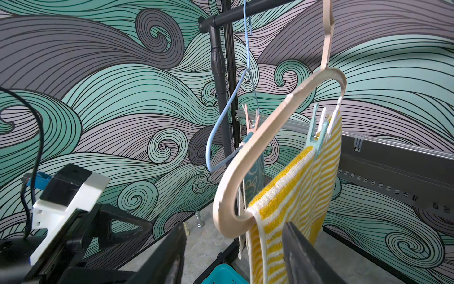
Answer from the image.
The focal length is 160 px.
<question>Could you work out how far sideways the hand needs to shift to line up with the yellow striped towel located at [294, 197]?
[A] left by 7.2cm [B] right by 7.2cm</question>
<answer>[B]</answer>
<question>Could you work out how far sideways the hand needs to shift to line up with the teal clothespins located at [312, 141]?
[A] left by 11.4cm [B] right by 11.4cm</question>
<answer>[B]</answer>
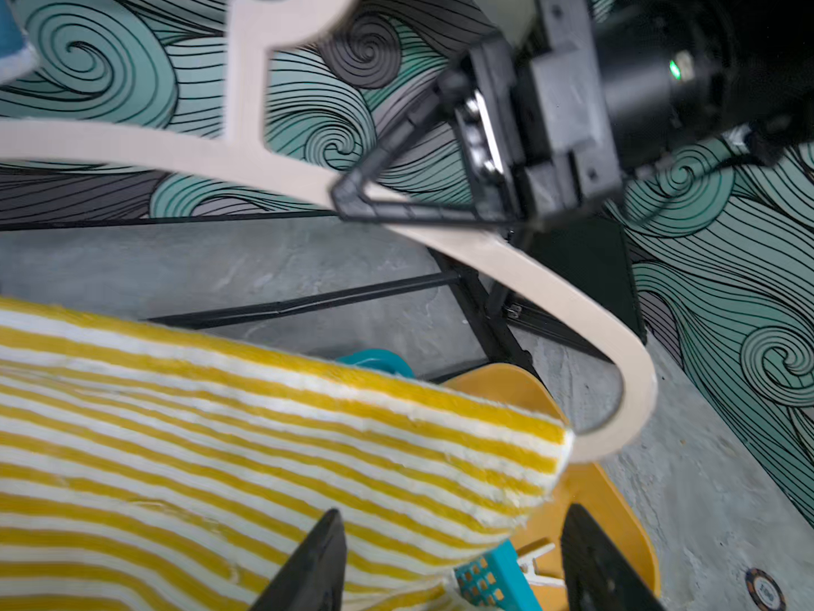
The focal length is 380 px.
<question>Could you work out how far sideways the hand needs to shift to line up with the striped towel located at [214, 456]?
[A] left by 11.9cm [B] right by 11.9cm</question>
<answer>[A]</answer>
